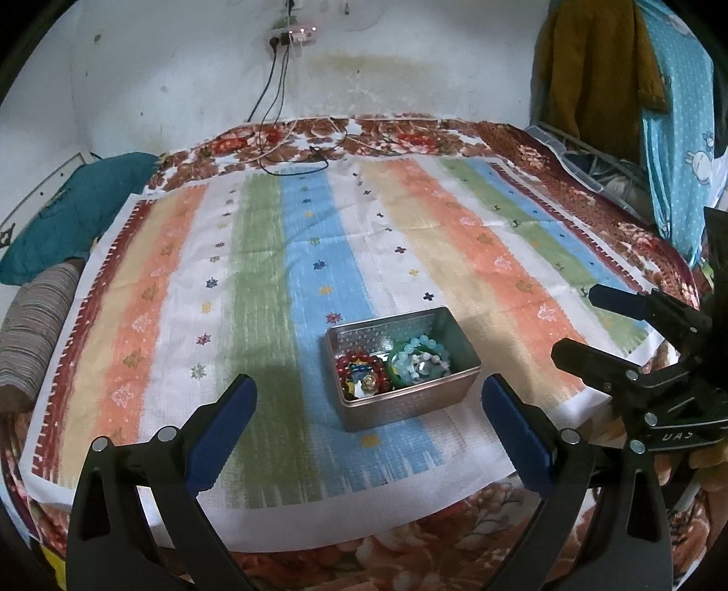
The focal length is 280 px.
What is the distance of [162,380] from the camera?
0.921 feet

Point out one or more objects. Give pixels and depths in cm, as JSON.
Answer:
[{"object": "striped cloth", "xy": [255, 254], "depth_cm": 46.9}]

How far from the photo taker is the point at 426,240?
51.1 cm

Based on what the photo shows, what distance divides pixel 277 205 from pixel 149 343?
404 mm

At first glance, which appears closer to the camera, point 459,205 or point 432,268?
point 432,268

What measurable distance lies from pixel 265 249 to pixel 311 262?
0.10 m

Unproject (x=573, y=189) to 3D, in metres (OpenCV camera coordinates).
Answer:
(0.811, -0.440, 0.827)

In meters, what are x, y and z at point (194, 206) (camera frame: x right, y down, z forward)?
(-0.448, -0.240, 0.588)

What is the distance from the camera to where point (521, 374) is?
31.3cm

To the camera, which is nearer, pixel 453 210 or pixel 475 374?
pixel 475 374

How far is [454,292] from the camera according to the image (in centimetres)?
42.1

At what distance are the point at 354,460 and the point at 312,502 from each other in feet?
0.20

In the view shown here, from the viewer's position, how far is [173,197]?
2.075 ft

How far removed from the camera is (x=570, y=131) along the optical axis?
868mm

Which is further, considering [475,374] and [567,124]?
[567,124]

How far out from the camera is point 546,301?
41.8cm

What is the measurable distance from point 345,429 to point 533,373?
24.7 cm

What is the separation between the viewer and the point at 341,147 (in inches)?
33.04
